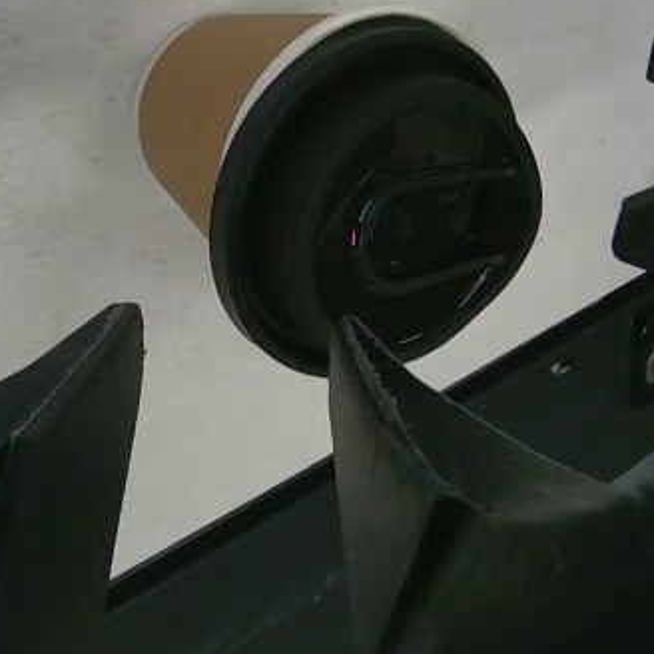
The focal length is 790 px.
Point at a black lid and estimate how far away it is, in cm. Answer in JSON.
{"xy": [379, 190], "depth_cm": 17.4}
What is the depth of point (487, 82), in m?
0.19
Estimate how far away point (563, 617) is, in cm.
4.2
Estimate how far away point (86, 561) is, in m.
0.11
